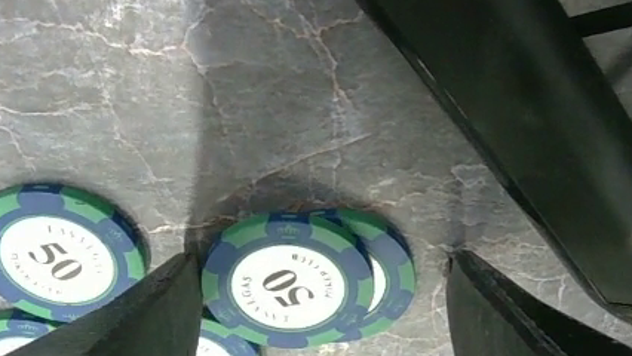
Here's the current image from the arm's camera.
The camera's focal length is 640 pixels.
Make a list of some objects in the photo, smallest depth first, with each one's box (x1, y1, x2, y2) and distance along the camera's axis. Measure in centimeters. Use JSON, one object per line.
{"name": "green blue poker chip", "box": [202, 212, 374, 349], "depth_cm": 14.8}
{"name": "green blue poker chip", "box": [313, 209, 417, 341], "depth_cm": 14.9}

